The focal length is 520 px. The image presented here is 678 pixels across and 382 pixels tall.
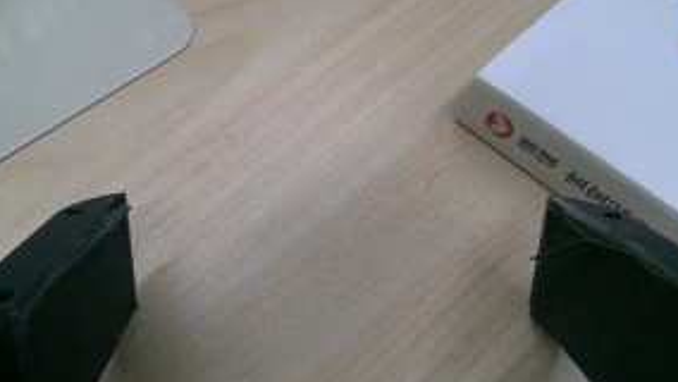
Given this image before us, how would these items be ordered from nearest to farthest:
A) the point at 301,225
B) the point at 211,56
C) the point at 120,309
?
the point at 120,309, the point at 301,225, the point at 211,56

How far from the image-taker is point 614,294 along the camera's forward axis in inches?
2.86

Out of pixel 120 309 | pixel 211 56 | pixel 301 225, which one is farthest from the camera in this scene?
pixel 211 56

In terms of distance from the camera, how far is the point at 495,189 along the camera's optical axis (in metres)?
0.117

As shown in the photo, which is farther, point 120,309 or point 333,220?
point 333,220

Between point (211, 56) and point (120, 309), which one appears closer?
point (120, 309)

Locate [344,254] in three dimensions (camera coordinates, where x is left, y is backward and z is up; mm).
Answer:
(-1, -106, -13)

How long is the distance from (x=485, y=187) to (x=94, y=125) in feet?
0.299

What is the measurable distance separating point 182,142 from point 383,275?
0.055m

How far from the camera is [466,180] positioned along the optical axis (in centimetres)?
11.7

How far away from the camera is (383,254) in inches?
4.22

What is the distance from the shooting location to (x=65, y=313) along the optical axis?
65mm

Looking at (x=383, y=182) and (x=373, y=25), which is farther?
(x=373, y=25)

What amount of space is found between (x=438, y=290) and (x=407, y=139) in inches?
1.43

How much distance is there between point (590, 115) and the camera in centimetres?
11.1

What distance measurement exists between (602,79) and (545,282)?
52 millimetres

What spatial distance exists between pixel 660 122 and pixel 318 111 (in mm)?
71

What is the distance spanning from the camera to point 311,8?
0.466 feet

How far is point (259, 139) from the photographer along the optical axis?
119 mm

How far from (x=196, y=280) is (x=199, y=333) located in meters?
0.011

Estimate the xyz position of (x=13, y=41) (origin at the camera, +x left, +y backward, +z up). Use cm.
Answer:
(8.6, -12.9, 4.0)

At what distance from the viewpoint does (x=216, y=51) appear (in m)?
0.132

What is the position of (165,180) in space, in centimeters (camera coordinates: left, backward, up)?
(3.9, -11.2, 0.2)
